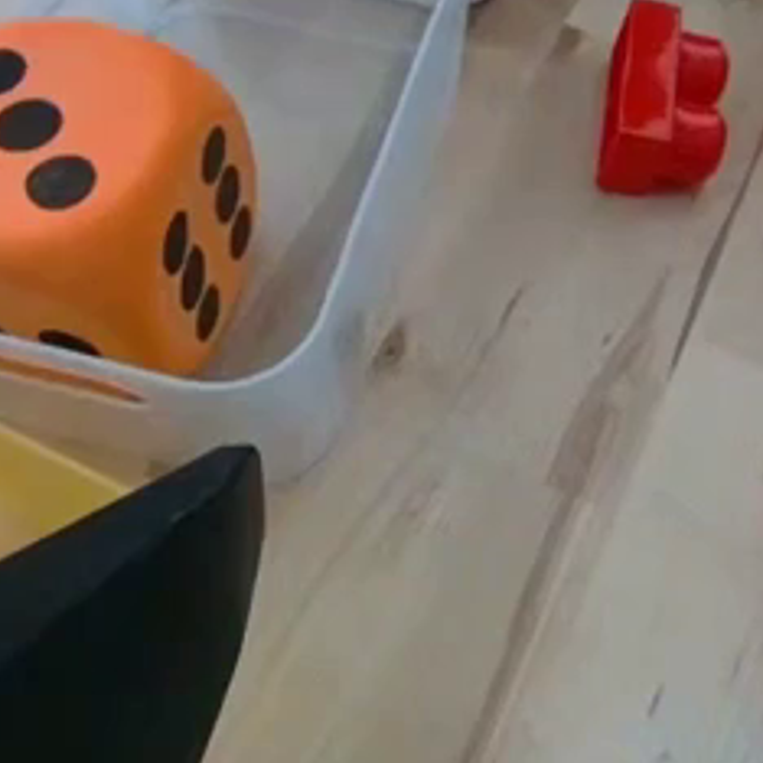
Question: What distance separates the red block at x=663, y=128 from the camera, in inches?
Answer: 13.6 in

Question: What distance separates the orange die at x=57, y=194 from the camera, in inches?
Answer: 10.1 in

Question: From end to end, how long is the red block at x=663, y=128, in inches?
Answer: 2.6 in

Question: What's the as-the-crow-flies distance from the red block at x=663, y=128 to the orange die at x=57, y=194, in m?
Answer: 0.185 m

